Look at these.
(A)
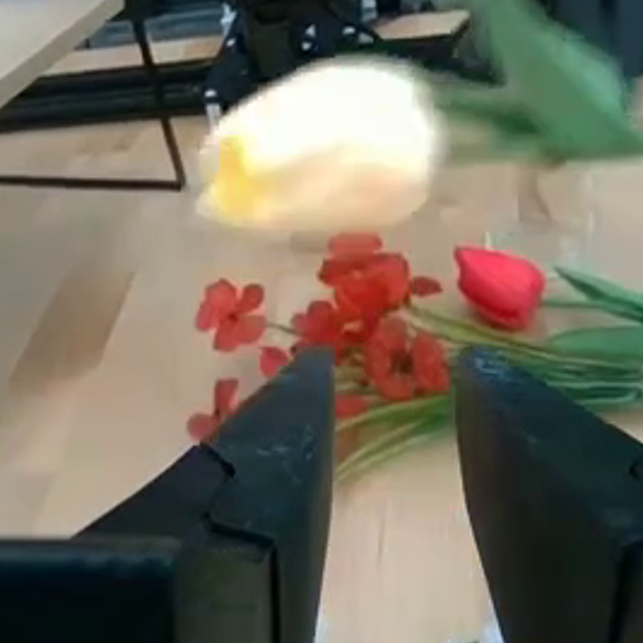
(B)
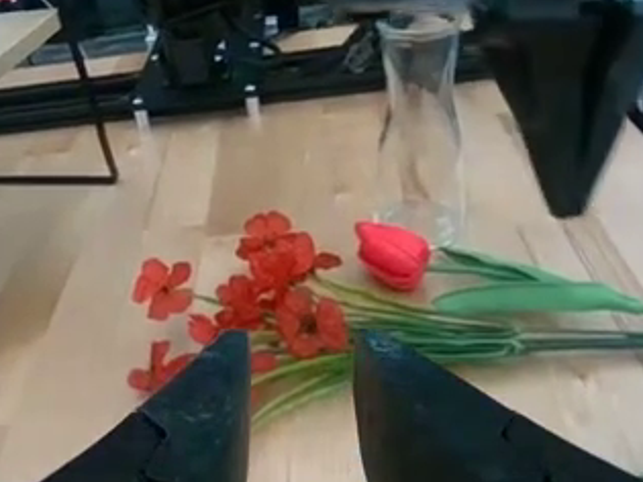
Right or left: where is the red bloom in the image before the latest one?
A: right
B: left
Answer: A
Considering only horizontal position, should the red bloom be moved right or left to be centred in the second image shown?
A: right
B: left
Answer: A
